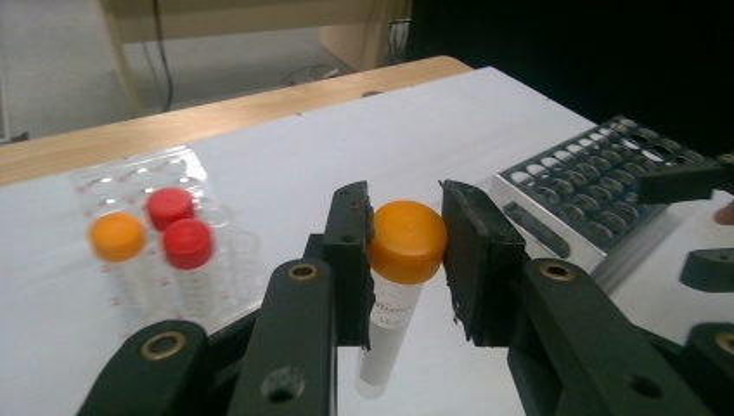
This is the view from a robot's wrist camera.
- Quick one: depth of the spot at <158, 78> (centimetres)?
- From the viewpoint of this photo, the spot at <158, 78> is 164cm away.
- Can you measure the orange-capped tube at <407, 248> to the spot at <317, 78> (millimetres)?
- distance from the orange-capped tube at <407, 248> to the spot at <317, 78> is roughly 1997mm
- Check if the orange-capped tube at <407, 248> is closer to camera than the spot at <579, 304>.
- no
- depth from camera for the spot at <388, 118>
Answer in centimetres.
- The spot at <388, 118> has a depth from the camera of 50cm.
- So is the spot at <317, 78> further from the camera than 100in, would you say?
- no
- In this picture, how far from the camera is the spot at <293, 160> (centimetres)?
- The estimated depth of the spot at <293, 160> from the camera is 41cm.
